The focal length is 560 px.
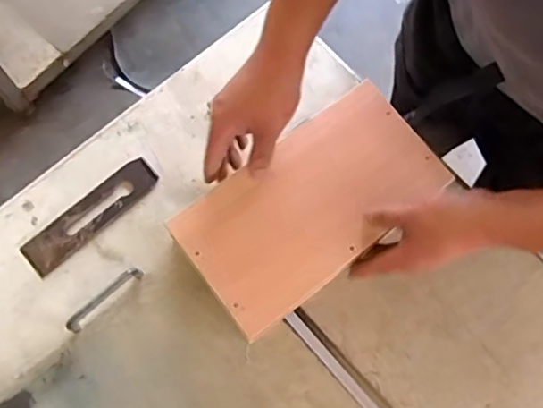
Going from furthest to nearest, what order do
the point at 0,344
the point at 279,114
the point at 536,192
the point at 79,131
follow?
the point at 79,131 > the point at 0,344 > the point at 279,114 > the point at 536,192

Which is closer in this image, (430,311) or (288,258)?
(288,258)

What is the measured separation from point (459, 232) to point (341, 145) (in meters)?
0.168

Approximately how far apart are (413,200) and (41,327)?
41.3 cm

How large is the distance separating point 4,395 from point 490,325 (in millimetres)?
523

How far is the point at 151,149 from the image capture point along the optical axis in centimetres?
65.9

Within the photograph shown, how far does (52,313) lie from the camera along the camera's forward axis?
0.602 metres

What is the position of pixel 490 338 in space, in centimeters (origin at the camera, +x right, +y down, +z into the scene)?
(24.2, 14.9, 62.4)

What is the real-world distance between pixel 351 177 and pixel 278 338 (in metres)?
0.190

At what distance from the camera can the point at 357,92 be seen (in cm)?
61.1

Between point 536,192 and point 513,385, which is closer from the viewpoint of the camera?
point 536,192

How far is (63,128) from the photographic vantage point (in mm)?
1384

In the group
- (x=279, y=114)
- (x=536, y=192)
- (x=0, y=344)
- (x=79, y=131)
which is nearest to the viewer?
(x=536, y=192)

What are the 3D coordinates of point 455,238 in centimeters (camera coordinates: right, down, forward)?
(15.7, 2.9, 48.2)

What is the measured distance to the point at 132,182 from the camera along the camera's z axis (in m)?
0.645

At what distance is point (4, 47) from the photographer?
1209mm

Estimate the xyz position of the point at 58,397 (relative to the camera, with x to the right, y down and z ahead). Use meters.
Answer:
(-0.219, 0.199, 0.580)

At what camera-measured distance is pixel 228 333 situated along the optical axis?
610 millimetres

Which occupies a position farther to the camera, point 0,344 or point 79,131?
point 79,131

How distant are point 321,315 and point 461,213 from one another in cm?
21.1

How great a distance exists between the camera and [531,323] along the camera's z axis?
63.0 centimetres

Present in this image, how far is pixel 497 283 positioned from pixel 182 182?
0.374 m

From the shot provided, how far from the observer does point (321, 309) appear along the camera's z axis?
623 mm
